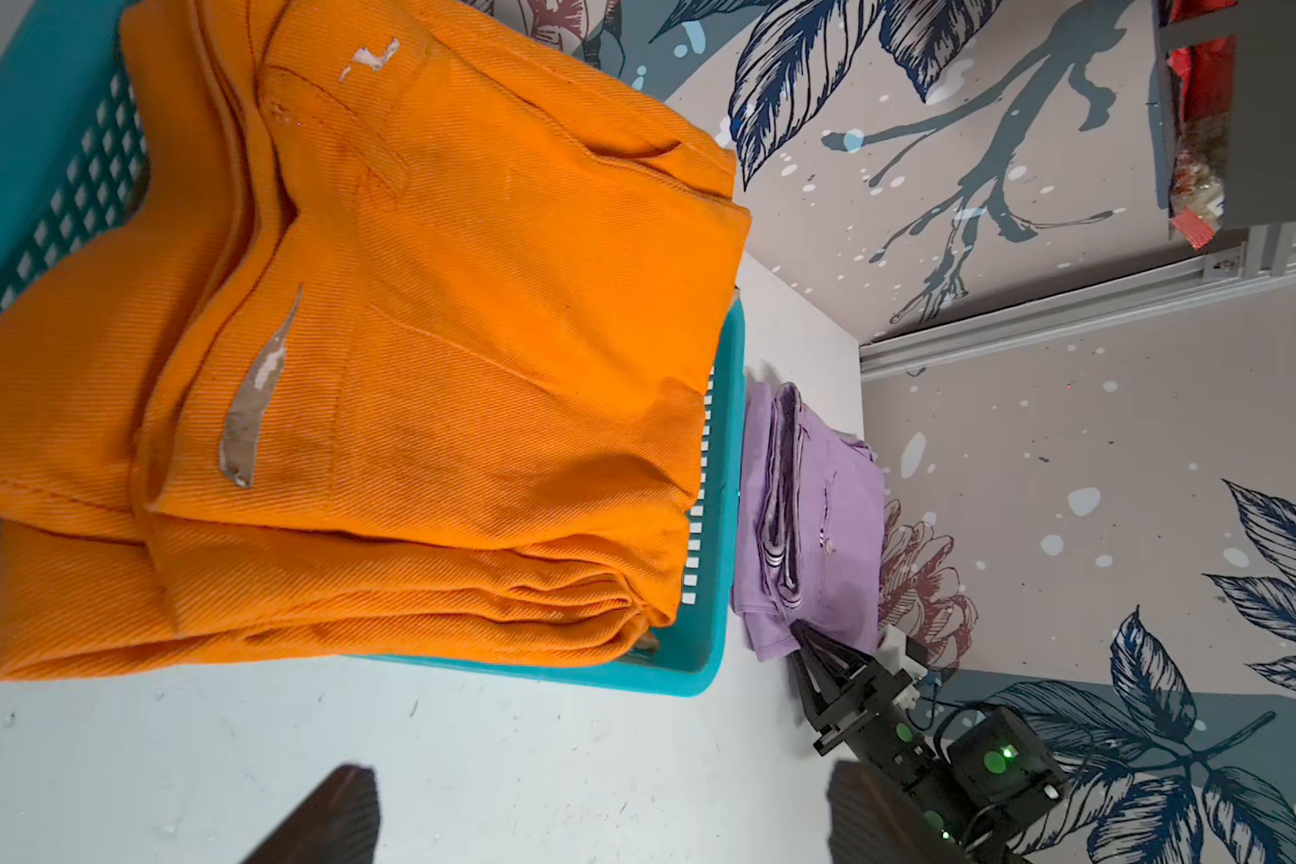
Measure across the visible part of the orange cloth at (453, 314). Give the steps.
True size ≈ 29.0 cm
Edges: (3, 314), (724, 314)
Apparent size = 724 - 3 = 721 px
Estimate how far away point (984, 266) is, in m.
0.742
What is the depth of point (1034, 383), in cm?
77.1
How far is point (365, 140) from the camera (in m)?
0.213
